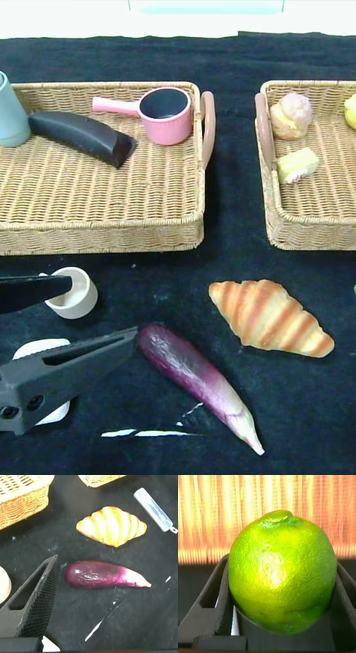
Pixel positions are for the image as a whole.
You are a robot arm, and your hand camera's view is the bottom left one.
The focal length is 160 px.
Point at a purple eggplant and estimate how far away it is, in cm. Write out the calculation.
Pixel: (105, 575)
Endpoints: (108, 563), (108, 586)
Apparent size = 586 - 563 = 23 px
Physical size: about 4.0 cm
Distance = focal length * physical size / apparent size = 160 * 4.0 / 23 = 27.8 cm
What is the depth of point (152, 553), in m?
0.369
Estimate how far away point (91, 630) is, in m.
0.260
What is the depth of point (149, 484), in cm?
44.3
